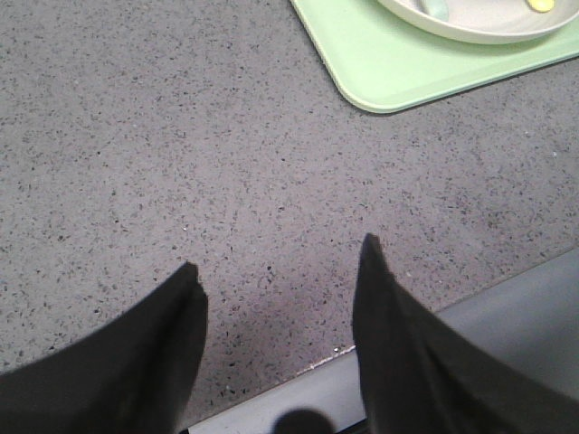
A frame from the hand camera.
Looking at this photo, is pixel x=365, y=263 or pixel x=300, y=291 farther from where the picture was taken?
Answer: Pixel x=300, y=291.
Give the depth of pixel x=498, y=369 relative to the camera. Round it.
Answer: 3 inches.
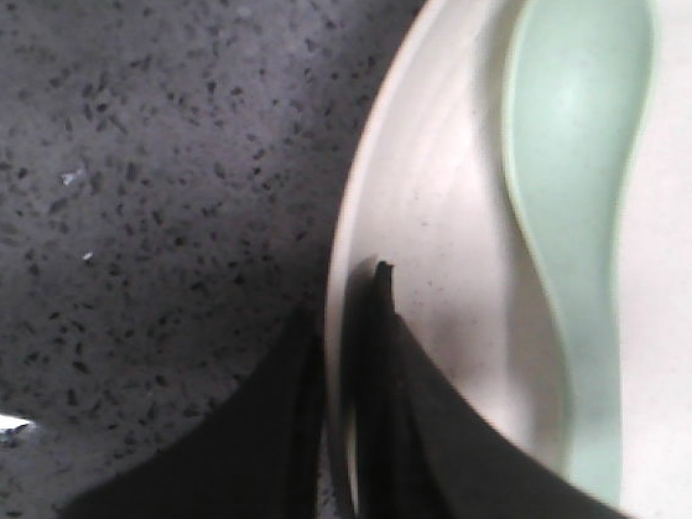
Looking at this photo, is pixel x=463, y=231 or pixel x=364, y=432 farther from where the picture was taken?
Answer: Pixel x=463, y=231.
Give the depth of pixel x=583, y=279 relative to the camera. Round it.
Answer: 6 inches.
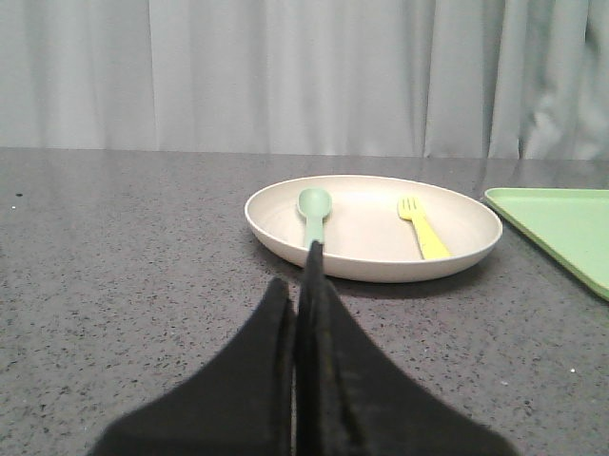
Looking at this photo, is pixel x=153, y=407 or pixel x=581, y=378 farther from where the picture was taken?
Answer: Pixel x=581, y=378.
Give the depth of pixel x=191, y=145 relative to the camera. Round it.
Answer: 30 inches.
